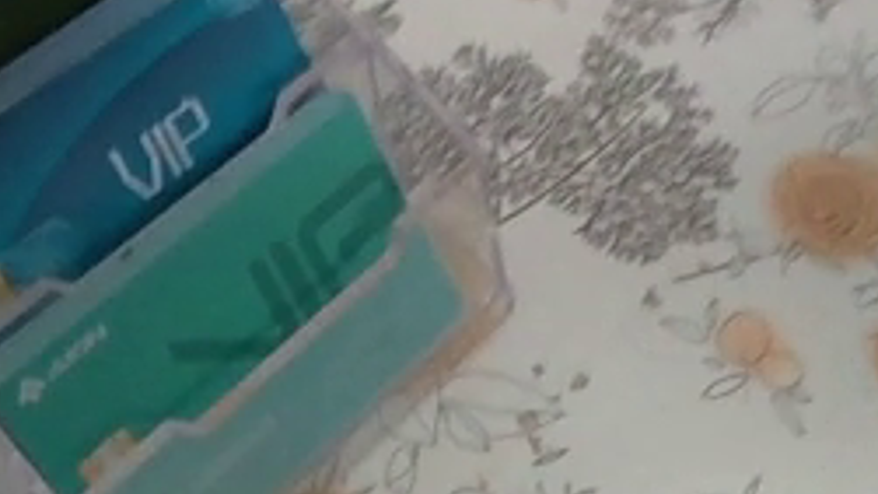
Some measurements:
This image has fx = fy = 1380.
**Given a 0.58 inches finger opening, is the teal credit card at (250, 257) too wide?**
yes

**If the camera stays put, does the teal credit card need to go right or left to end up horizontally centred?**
right

